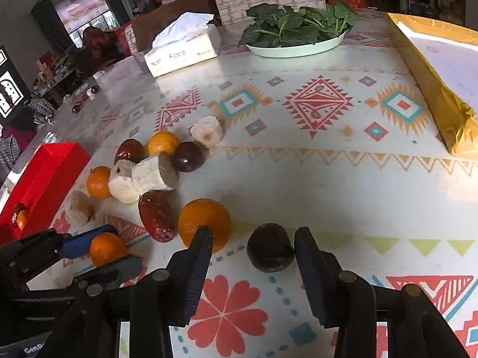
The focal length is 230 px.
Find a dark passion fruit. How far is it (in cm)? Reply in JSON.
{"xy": [270, 247], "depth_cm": 11.9}
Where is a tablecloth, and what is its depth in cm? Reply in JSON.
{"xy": [330, 184], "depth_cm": 15.8}
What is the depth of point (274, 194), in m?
0.166
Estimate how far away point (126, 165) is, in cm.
19.1
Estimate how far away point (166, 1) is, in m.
1.955
